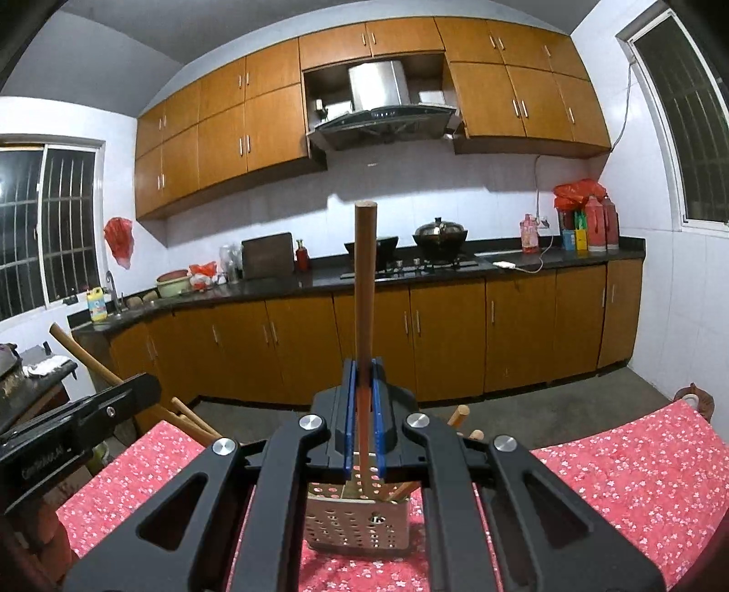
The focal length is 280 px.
Prompt: The point at [422, 218] is further than the point at [460, 131] by how much? Answer in a sentence.
Response: That's about 0.38 metres.

Prompt: The point at [555, 219] is further than the point at [531, 273] by how much? Answer in a sentence.
Response: That's about 0.42 metres.

Prompt: The point at [211, 224] is further than the point at [223, 455] by how much? Answer in a sentence.
Response: That's about 1.96 metres.

Prompt: Give the 3D distance separating the point at [531, 273] and the point at [223, 455]. Tell me briefly.
Response: Around 1.47 metres, point to point.

Prompt: If you stretched a string from the point at [211, 224] straight to the point at [555, 219], how long would it be? Tell me briefly.
Response: About 2.67 metres, straight-line.

Prompt: Let me know the depth of the point at [338, 267]. Answer in a sentence.
Response: I'd estimate 1.84 metres.

